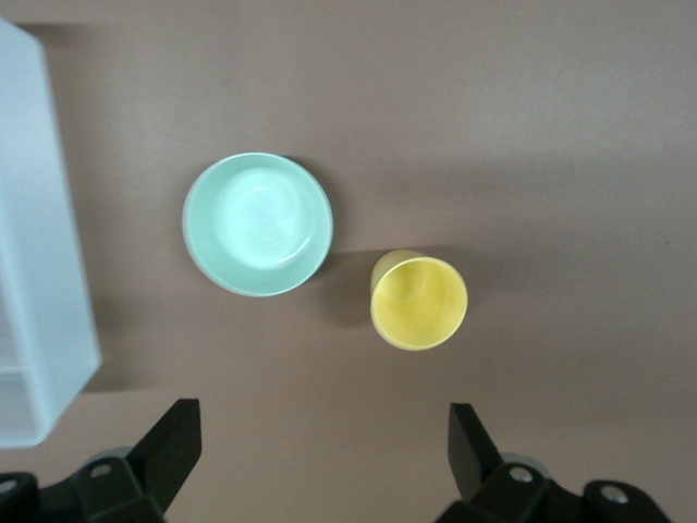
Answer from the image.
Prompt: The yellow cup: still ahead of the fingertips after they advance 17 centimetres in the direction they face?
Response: Yes.

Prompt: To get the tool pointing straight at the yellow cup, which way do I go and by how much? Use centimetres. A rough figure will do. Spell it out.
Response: Seven centimetres to the right / two centimetres up.

